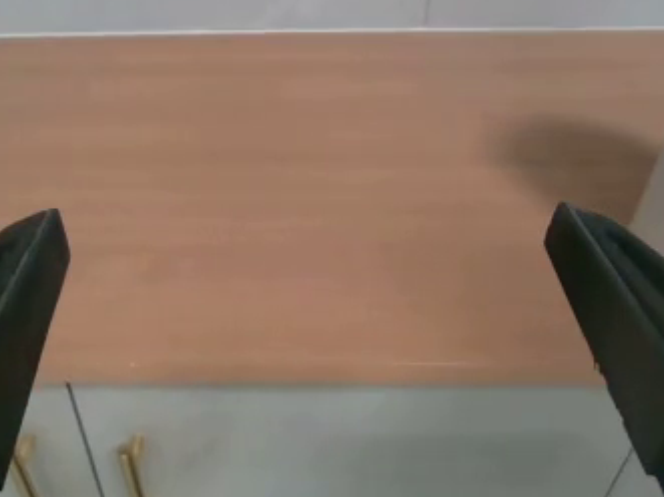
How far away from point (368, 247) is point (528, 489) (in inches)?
8.56

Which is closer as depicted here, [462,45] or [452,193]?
[452,193]

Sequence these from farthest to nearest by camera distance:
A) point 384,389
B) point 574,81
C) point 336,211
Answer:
point 574,81 → point 336,211 → point 384,389

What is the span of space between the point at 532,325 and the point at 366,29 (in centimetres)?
54.4

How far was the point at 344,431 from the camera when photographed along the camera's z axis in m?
0.42

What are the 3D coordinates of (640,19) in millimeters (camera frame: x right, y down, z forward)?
(396, -297, 877)

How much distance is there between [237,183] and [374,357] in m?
0.22

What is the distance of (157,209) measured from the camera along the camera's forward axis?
521 millimetres

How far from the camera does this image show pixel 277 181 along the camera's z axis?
0.56 metres

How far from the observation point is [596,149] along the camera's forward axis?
2.059ft

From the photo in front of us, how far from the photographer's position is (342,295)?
45.1 centimetres

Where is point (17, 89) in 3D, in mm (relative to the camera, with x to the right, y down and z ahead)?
(-352, -178, 687)

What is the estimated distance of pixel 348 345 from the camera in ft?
1.36

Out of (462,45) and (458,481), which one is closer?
(458,481)

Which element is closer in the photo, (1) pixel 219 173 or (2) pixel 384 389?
(2) pixel 384 389

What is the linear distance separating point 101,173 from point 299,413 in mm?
296

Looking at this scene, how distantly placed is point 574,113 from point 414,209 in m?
0.26

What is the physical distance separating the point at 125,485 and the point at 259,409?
14.5 centimetres

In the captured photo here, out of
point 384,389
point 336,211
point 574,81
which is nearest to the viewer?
point 384,389

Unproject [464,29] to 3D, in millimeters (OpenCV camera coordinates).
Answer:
(170, -286, 866)

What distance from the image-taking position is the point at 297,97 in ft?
2.26

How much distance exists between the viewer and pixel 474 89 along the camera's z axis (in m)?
0.72

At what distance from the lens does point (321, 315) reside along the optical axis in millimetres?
435
